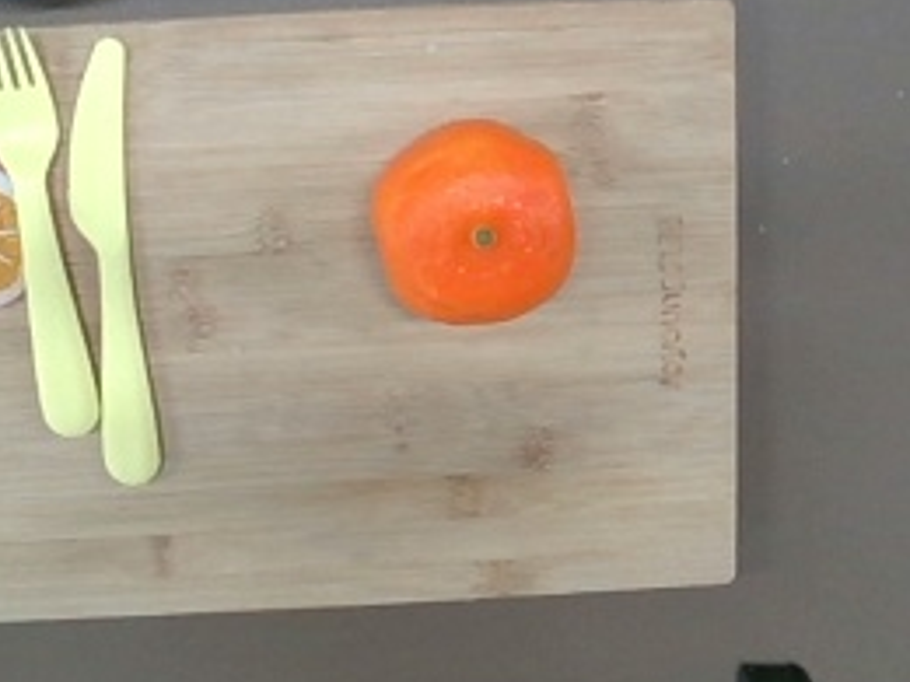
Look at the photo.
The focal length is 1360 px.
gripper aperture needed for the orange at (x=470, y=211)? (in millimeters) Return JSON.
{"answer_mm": 67}
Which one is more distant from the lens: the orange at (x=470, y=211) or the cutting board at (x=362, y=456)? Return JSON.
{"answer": "cutting board"}
